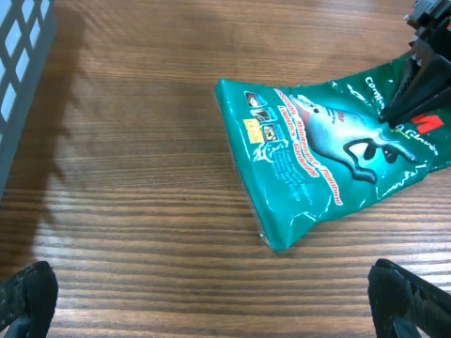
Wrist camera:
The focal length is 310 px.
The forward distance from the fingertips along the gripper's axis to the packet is 16.7cm.
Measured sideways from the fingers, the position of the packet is 9.4cm right.
